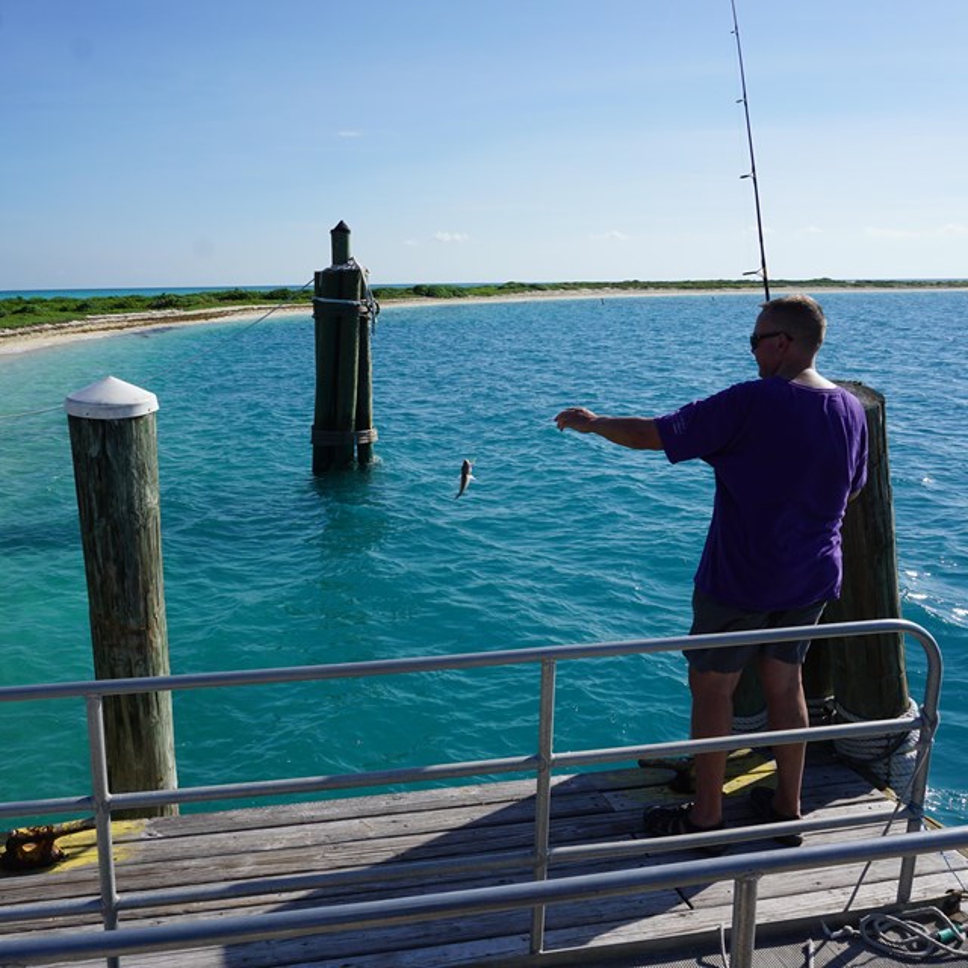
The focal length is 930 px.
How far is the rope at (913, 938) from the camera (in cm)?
330.1
